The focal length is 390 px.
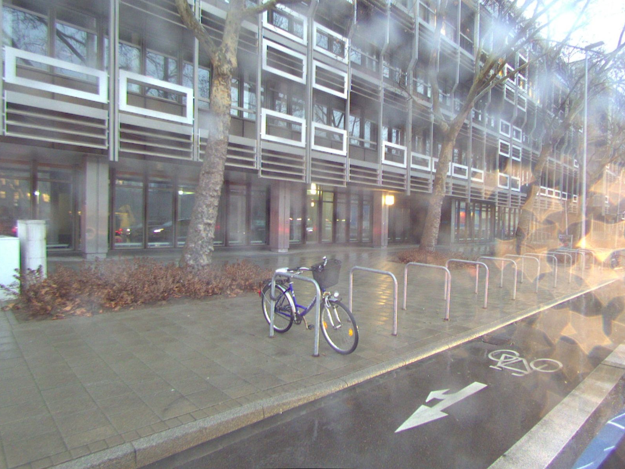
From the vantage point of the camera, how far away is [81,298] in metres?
6.15

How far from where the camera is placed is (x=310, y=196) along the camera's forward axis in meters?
24.9

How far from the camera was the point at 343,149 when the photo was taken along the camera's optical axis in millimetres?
17455

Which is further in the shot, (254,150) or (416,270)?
(254,150)

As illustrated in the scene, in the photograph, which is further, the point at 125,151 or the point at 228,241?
the point at 228,241

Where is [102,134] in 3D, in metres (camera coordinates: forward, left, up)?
(10.64, 5.81, 2.66)

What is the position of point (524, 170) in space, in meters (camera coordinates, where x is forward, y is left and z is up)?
(33.14, -18.04, 5.25)

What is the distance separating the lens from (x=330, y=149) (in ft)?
55.2

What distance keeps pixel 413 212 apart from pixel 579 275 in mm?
16218

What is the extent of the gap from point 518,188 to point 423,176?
13944 millimetres

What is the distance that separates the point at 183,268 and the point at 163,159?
19.4 ft

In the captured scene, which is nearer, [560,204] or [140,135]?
[140,135]

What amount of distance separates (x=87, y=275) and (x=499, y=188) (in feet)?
98.2

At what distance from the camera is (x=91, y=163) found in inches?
463

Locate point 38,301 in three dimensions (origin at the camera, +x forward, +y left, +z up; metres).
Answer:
(5.63, 3.99, -0.94)

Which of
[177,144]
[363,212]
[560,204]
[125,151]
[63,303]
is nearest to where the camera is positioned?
[63,303]

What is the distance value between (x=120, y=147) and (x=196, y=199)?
414cm

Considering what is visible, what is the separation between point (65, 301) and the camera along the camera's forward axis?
627 centimetres

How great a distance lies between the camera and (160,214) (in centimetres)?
2676

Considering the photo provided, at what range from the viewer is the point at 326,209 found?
938 inches

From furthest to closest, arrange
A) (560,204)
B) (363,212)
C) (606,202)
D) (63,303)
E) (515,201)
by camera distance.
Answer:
(606,202)
(560,204)
(515,201)
(363,212)
(63,303)

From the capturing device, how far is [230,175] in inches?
656

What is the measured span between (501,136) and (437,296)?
2589cm
